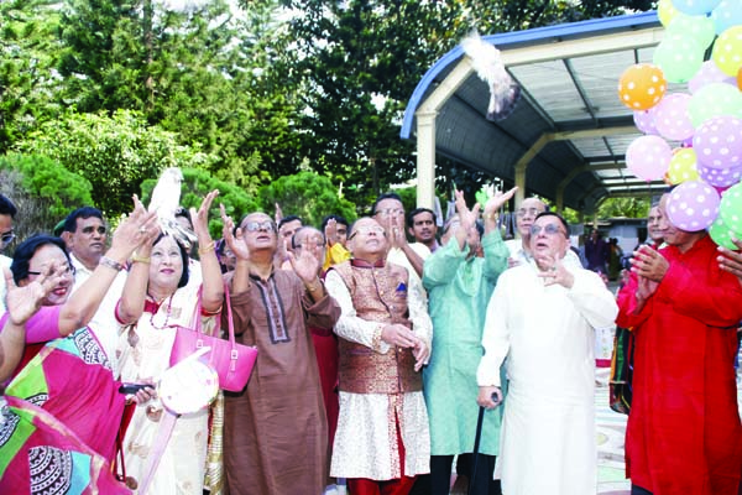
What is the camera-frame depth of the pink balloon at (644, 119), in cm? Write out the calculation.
Opposite edges: (653, 107), (653, 134)
Physical size parallel to the image plane: about 17.1 cm
Size in pixels = 134 - 107 = 27 px
Focal length: about 700 px
Depth = focal length * physical size / size in pixels = 700 * 17.1 / 27 = 443.3 cm
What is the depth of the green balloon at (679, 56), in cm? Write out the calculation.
Opposite edges: (653, 58), (703, 58)
Physical size parallel to the image plane: about 28.1 cm
Size in pixels = 703 - 653 = 50 px
Depth = focal length * physical size / size in pixels = 700 * 28.1 / 50 = 393.4 cm
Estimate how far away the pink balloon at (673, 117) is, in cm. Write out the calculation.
Opposite edges: (673, 93), (673, 141)
Physical size parallel to the image plane: about 27.7 cm
Size in pixels = 141 - 93 = 48 px
Depth = focal length * physical size / size in pixels = 700 * 27.7 / 48 = 404.0 cm
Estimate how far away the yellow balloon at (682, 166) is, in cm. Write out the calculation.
Opposite edges: (682, 147), (682, 183)
Physical size parallel to the image plane: about 19.6 cm
Size in pixels = 183 - 147 = 36 px
Depth = focal length * physical size / size in pixels = 700 * 19.6 / 36 = 381.1 cm
